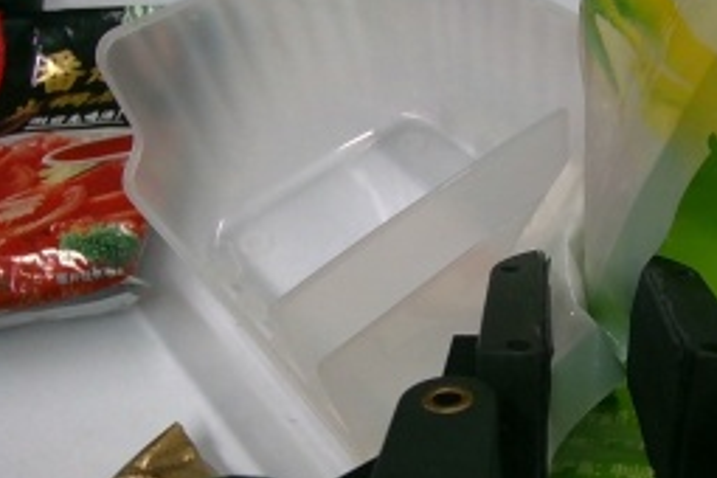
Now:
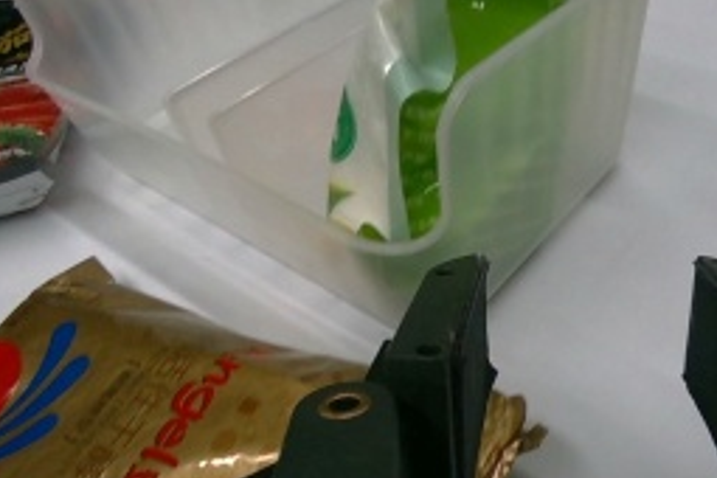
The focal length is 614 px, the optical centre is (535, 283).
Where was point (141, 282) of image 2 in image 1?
[222, 442]
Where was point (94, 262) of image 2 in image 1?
[177, 430]
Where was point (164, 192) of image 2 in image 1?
[253, 320]
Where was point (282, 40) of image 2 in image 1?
[403, 221]
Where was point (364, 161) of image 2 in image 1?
out of view
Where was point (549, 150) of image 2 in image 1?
hidden
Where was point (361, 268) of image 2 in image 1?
out of view
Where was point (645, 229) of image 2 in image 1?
out of view
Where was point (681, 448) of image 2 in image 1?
out of view
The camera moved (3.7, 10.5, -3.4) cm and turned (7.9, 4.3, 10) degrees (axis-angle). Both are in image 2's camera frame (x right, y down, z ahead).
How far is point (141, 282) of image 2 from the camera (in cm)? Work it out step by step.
Same point in image 1: (222, 442)
Lens distortion: small
With the camera's turn undone = (222, 442) rotated by (-7.9, -4.3, -10) degrees = (186, 608)
Parallax in y = 608 − 282 = 326 px
Pixels from centre = 608 − 283 = 325 px
Depth = (focal length × move down − pixels from centre × move ahead) ÷ parallax = (614 × 10.5 − 325 × (-3.4)) ÷ 326 = (6447 − (-1105)) ÷ 326 = 7552 ÷ 326 = 23.2 cm
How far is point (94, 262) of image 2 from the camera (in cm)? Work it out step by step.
Same point in image 1: (177, 430)
Lens distortion: small
With the camera's turn undone = (177, 430) rotated by (-7.9, -4.3, -10) degrees = (134, 604)
Parallax in y = 604 − 262 = 342 px
Pixels from centre = 604 − 283 = 321 px
Depth = (focal length × move down − pixels from centre × move ahead) ÷ parallax = (614 × 10.5 − 321 × (-3.4)) ÷ 342 = (6447 − (-1091.4)) ÷ 342 = 7538.4 ÷ 342 = 22.0 cm
